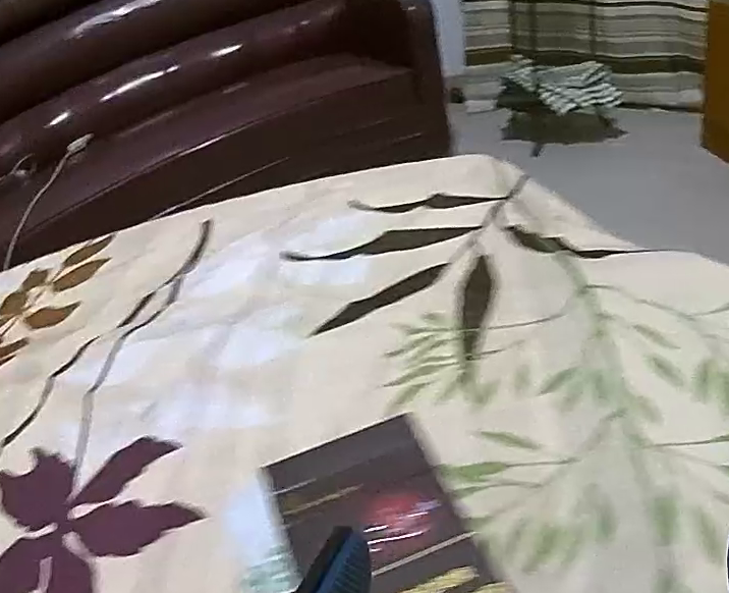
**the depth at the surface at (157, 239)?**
48.4 cm

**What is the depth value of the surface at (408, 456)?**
19.4 cm

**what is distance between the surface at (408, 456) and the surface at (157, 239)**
35.6 cm

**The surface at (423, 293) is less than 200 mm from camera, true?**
No

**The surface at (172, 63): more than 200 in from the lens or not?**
No

